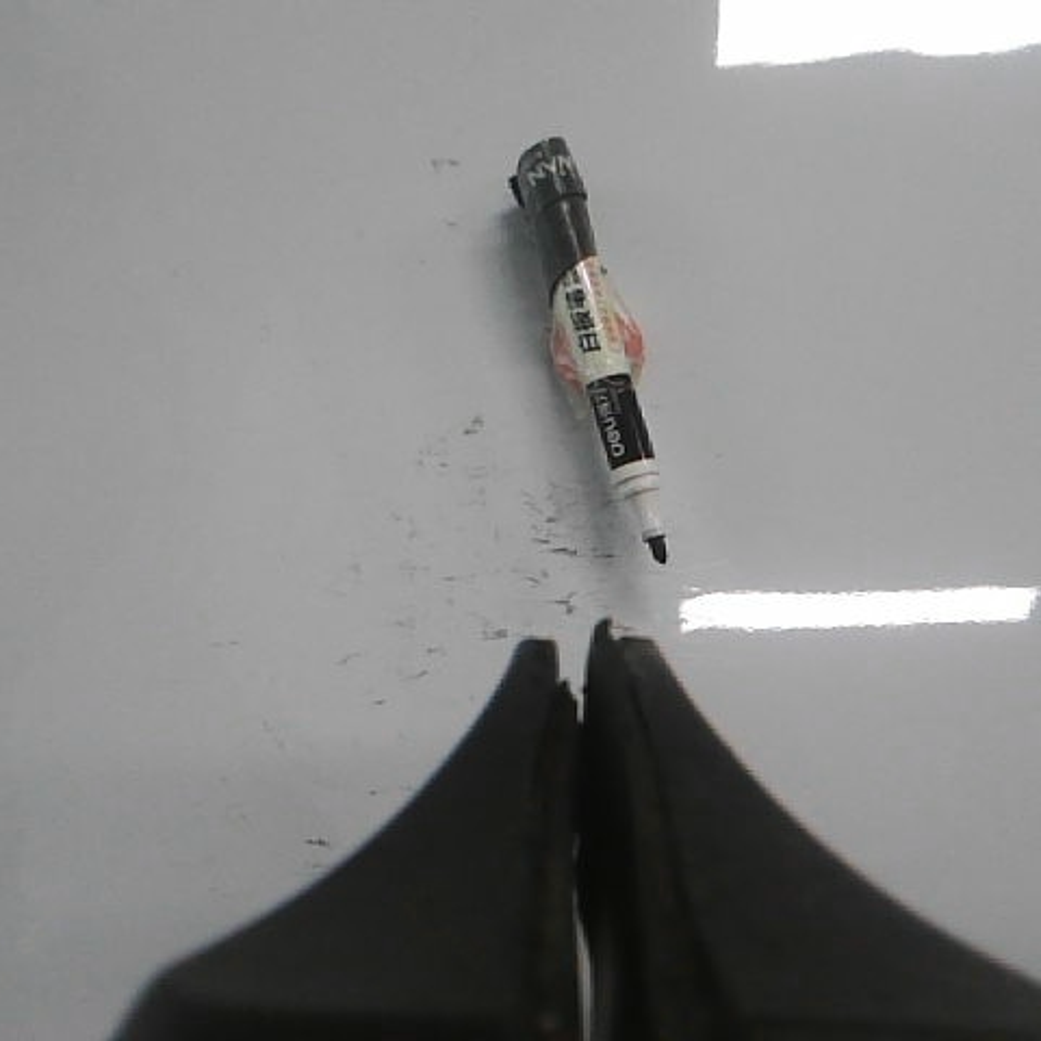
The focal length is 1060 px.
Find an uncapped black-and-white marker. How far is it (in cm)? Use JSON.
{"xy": [595, 361], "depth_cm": 32.3}
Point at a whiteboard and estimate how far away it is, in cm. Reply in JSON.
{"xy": [157, 328], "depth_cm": 35.6}
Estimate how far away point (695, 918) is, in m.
0.07
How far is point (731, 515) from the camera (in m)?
0.34
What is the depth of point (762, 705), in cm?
32.6
